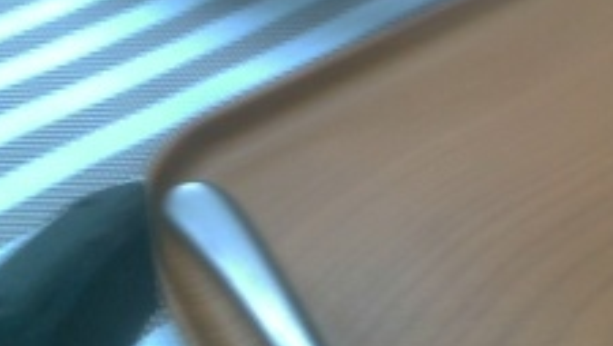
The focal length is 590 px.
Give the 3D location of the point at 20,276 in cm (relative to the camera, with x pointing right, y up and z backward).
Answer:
(-3.2, -1.2, -6.9)

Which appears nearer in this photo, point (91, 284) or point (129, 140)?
point (91, 284)

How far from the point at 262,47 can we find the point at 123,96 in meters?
0.049

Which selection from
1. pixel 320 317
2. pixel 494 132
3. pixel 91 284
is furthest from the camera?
pixel 494 132

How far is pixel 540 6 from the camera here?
21.1cm

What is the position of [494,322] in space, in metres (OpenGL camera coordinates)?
(0.050, -0.039, -0.153)

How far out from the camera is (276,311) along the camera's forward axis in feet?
0.507

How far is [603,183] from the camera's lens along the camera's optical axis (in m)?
0.173

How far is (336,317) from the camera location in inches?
6.07

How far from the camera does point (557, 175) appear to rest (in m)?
0.175

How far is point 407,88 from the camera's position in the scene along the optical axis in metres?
0.192

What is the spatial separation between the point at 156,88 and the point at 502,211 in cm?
11.7

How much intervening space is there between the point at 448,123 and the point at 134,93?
10.2cm

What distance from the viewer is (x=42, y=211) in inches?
6.91

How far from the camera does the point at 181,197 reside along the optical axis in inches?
6.71

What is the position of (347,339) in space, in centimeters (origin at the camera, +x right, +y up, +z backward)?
(1.1, -4.3, -15.1)

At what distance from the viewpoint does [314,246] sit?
0.540ft

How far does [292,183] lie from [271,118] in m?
0.023

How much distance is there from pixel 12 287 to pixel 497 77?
0.166 meters

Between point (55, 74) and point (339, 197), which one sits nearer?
point (339, 197)

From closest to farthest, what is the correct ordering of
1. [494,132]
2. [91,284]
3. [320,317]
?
1. [91,284]
2. [320,317]
3. [494,132]

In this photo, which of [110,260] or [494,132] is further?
[494,132]

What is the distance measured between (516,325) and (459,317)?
1.5 cm
